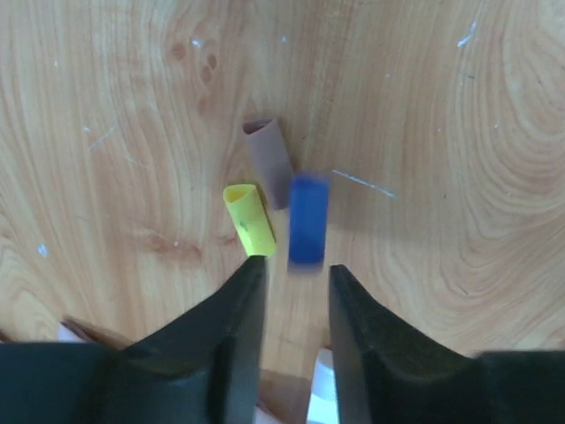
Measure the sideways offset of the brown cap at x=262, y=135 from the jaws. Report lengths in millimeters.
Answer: Left: 11 millimeters.
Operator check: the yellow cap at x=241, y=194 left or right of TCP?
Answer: Left.
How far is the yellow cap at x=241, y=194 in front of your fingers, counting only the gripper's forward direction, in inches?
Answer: About 1.2 inches.
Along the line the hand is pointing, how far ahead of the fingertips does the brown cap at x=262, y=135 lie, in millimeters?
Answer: About 32 millimeters.
